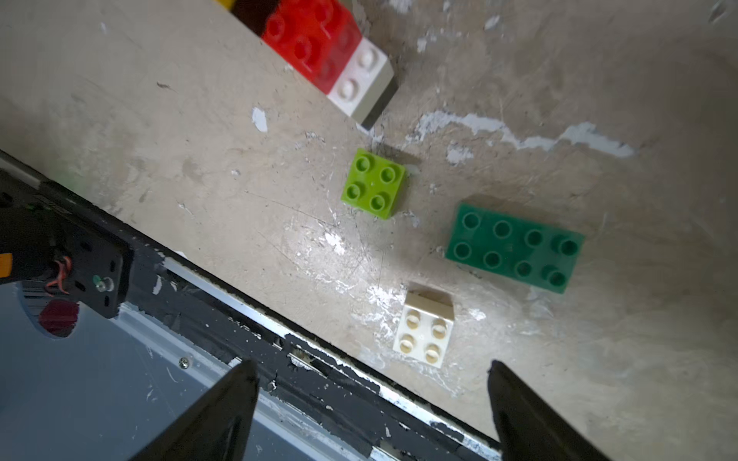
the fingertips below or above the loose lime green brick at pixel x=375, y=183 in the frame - Below.
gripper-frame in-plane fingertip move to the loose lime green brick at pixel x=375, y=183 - 0.4 centimeters to the right; 4.2 centimeters up.
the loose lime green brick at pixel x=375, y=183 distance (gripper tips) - 9.7 centimeters.
